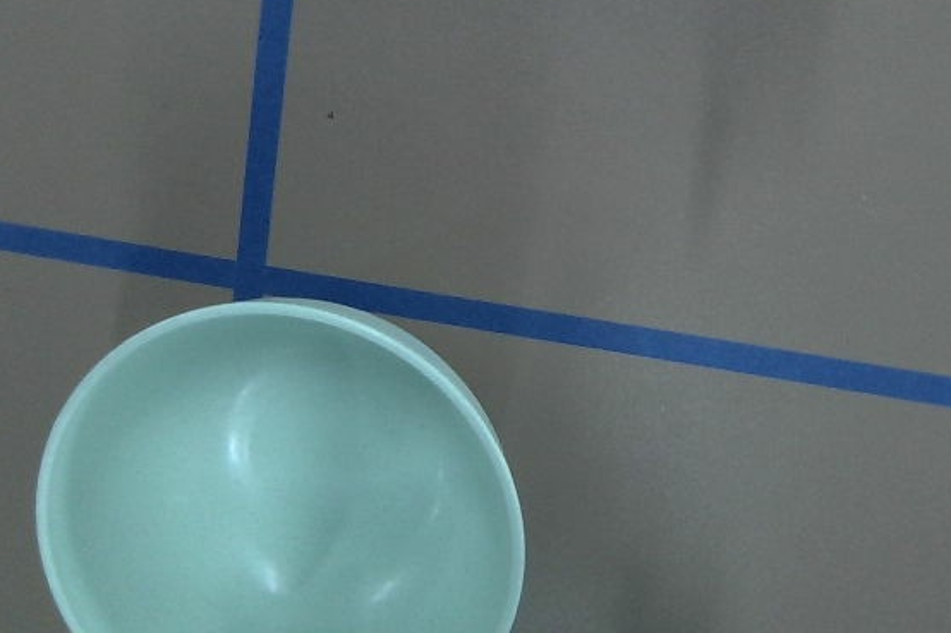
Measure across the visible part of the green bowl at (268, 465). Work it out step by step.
Physical span ≈ 12.6 cm
Edges: (42, 466), (507, 466)
Span in the image = 507 − 42 = 465 px
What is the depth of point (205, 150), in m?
0.256
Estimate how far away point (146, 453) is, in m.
0.241
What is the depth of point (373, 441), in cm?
25.9
